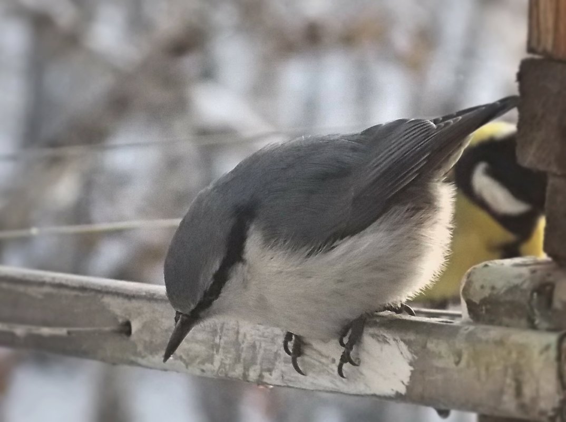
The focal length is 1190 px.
The camera sees the nuthatch at <322, 232> at a depth of 347 mm.
